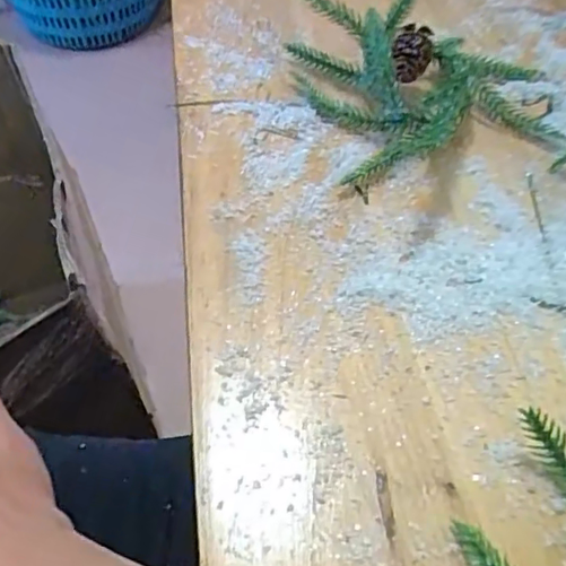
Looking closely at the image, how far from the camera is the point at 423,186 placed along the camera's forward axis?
287mm

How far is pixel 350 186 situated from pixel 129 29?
168.9cm

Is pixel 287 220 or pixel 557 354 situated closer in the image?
pixel 557 354

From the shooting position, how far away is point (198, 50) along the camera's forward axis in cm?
35.8

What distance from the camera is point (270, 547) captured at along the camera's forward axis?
0.195m

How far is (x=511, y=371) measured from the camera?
0.229 metres

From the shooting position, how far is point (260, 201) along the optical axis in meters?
0.284

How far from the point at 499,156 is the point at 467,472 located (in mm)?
158

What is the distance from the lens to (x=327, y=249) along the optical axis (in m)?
0.265

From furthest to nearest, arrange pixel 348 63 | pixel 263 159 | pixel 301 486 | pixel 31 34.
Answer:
1. pixel 31 34
2. pixel 348 63
3. pixel 263 159
4. pixel 301 486

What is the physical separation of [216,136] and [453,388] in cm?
16.9

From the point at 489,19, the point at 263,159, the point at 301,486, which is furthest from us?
the point at 489,19

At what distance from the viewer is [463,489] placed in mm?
203

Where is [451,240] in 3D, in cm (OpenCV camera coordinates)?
(7.0, -1.8, 26.3)

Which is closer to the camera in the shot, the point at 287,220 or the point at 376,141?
the point at 287,220

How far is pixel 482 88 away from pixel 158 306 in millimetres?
1177

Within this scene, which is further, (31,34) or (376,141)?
(31,34)

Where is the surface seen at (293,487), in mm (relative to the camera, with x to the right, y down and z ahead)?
(3, 66, 206)

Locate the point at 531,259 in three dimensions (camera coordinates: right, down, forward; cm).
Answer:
(10.0, -1.0, 25.5)

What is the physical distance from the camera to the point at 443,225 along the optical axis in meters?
0.270

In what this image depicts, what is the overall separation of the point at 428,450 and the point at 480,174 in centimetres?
13.9

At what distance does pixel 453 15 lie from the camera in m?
0.383
